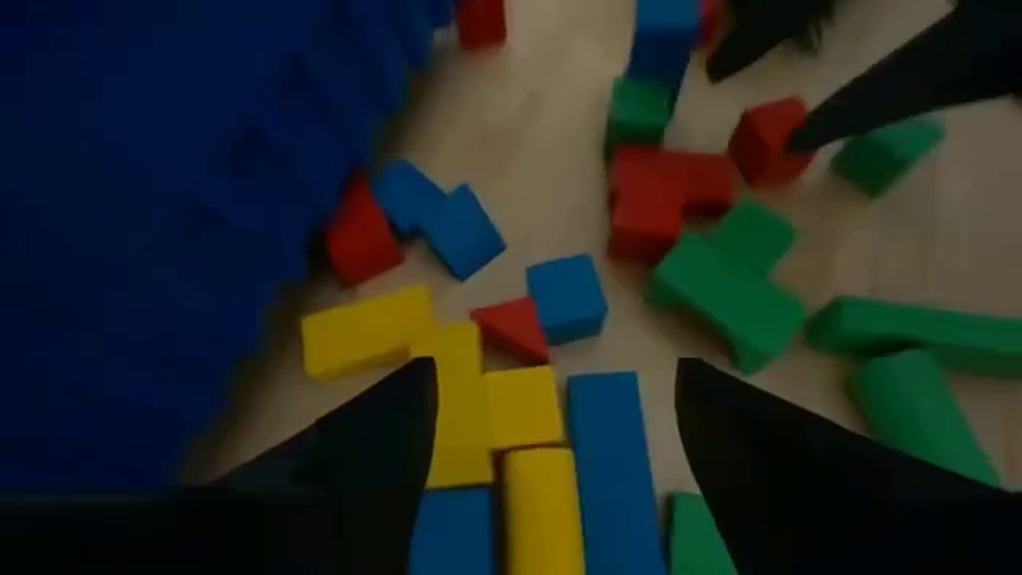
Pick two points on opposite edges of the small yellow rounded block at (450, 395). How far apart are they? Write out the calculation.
True span ~ 6.3 cm
Edge pixels: (443, 327), (461, 486)
Span in the image = sqrt((461 - 443)**2 + (486 - 327)**2) = 160 px
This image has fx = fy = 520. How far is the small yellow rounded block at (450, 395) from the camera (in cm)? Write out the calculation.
Distance = focal length * true span / span in the image = 520 * 6.3 / 160 = 20.5 cm
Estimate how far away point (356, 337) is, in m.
0.234
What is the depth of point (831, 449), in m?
0.068
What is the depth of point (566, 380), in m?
0.236
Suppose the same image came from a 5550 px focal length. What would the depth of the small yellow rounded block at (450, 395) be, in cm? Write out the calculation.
Distance = focal length * true span / span in the image = 5550 * 6.3 / 160 = 218.5 cm
